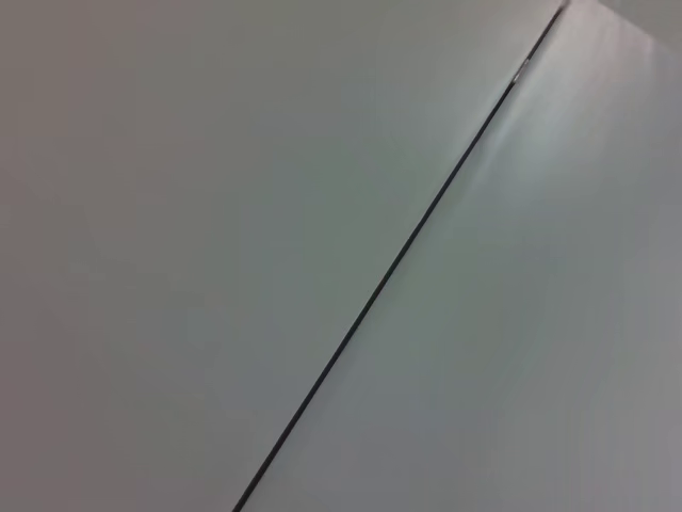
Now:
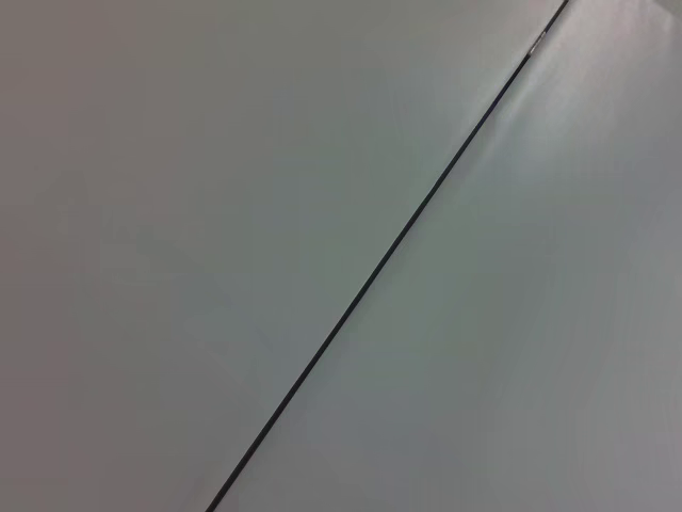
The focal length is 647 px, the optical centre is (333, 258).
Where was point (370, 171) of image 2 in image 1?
[362, 202]
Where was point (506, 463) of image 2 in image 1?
[513, 492]
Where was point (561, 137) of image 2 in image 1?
[549, 161]
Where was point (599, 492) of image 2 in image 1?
out of view
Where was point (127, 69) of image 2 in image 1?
[117, 114]
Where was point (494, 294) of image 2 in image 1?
[492, 320]
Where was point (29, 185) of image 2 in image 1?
[22, 231]
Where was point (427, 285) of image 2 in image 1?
[424, 314]
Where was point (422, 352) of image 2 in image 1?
[422, 382]
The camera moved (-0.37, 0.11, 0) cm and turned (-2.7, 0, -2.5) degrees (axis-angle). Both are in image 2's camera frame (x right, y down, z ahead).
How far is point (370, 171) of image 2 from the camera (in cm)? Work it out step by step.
In image 1: (362, 202)
Lens distortion: small
Without the rotation = (362, 202) rotated by (2.7, 0, 2.5) degrees = (365, 172)
Shift in x = 365 − 370 = -5 px, too small to triangulate
Depth ≈ 51.9 cm
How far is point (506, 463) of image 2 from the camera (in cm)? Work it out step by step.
In image 1: (513, 492)
Lens distortion: small
Without the rotation = (513, 492) rotated by (2.7, 0, 2.5) degrees = (501, 466)
Shift in x = 501 − 506 = -5 px, too small to triangulate
Depth ≈ 46.8 cm
